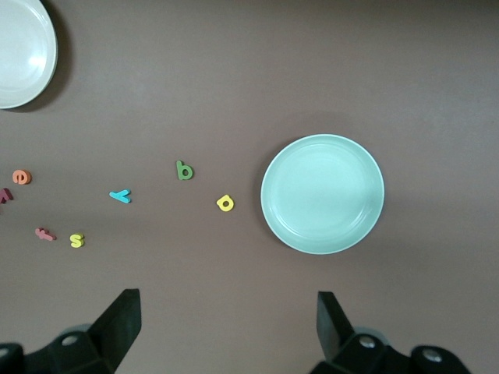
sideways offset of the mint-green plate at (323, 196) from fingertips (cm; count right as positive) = 13.4
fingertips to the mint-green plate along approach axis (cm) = 34.4
